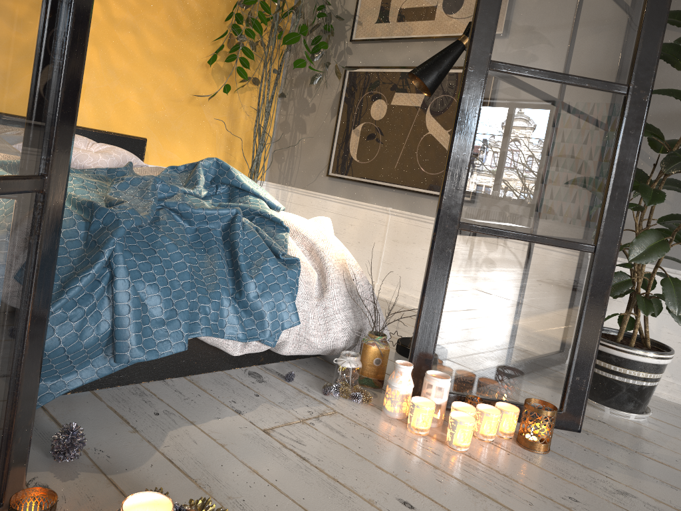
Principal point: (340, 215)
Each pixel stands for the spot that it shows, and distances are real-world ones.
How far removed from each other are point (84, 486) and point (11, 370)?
411 millimetres

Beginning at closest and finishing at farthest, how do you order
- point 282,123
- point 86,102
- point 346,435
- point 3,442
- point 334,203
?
1. point 3,442
2. point 346,435
3. point 86,102
4. point 334,203
5. point 282,123

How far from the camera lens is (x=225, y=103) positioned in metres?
4.43

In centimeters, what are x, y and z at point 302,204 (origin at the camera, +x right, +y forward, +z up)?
(-29, 453, 8)

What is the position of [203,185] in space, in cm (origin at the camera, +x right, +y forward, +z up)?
(-57, 245, 12)

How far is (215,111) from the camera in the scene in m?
4.38

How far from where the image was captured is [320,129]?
14.6 feet

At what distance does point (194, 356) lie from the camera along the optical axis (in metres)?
1.99

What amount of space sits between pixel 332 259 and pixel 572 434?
1.08 meters

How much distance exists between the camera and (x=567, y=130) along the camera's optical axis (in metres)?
2.01

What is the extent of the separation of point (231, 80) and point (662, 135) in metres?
3.03

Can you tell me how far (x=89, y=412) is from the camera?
1621 mm

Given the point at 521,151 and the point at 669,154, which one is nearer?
the point at 521,151

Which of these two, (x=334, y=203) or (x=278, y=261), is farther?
(x=334, y=203)

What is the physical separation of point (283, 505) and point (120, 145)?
300cm

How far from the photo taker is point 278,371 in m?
2.20

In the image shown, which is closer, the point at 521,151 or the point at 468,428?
the point at 468,428

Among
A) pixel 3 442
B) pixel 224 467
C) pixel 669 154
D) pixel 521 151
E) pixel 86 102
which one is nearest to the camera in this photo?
pixel 3 442

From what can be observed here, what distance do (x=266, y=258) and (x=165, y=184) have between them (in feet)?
1.43

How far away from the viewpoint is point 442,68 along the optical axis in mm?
2568

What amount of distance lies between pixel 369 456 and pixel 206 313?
2.11 feet

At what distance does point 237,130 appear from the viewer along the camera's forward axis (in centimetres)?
456

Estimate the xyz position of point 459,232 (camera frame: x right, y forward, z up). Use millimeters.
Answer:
(413, 2034, -60)
